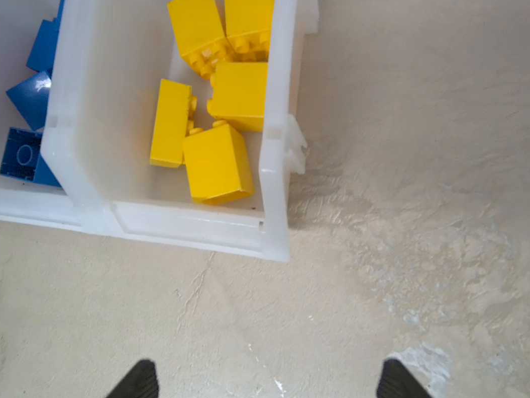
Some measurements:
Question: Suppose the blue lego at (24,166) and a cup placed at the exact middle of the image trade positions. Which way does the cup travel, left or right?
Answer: Left.

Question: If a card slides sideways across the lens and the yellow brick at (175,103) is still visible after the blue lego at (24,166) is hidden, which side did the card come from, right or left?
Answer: Left.

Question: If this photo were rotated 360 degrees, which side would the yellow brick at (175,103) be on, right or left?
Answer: Left.

